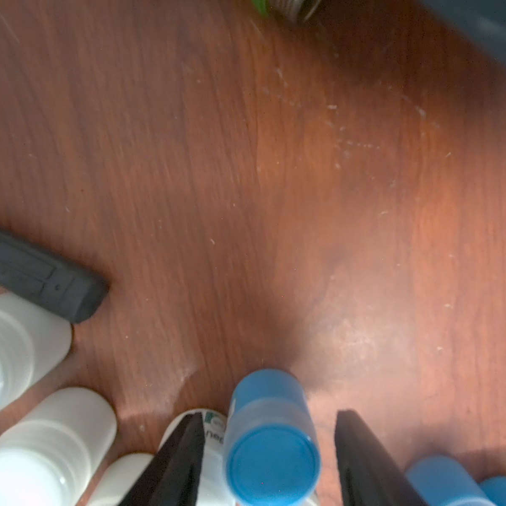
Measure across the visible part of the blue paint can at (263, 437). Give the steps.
Real span ≈ 3.0 cm
Endpoints: (224, 437), (316, 437)
Apparent span = 316 - 224 = 92 px
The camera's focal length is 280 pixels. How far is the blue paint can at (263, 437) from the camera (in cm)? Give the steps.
Distance from the camera = focal length × real span / apparent span = 280 × 3.0 / 92 = 9.1 cm
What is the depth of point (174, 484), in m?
0.07
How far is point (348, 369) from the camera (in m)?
0.12
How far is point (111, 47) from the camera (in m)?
0.10
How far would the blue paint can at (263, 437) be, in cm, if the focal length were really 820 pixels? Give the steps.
Distance from the camera = focal length × real span / apparent span = 820 × 3.0 / 92 = 26.7 cm
